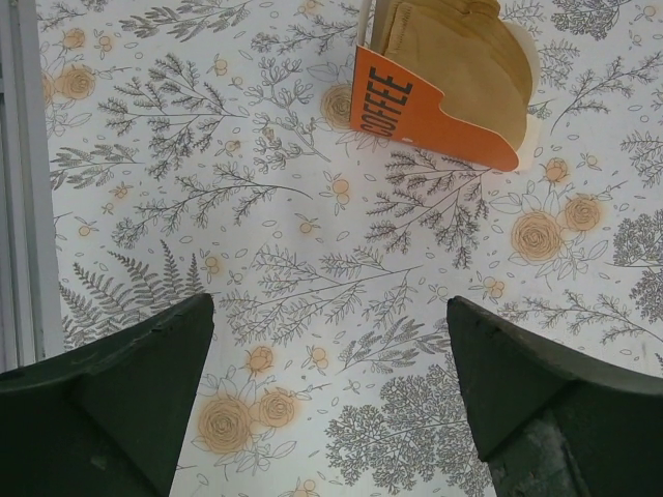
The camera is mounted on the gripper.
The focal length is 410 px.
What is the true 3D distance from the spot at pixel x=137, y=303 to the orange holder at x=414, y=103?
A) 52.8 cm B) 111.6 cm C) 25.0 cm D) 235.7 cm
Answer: C) 25.0 cm
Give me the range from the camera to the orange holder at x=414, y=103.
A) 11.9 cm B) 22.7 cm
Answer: B) 22.7 cm
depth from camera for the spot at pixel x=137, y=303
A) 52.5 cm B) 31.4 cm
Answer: B) 31.4 cm
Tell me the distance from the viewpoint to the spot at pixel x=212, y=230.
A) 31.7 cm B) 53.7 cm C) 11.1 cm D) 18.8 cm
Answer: A) 31.7 cm
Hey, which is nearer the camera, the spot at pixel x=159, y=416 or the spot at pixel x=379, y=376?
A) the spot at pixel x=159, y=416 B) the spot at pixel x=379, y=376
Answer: A) the spot at pixel x=159, y=416
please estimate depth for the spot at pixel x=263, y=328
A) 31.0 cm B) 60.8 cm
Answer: A) 31.0 cm
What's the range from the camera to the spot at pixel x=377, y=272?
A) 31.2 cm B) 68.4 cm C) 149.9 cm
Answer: A) 31.2 cm
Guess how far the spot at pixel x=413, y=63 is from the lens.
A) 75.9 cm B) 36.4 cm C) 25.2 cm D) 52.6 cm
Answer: C) 25.2 cm
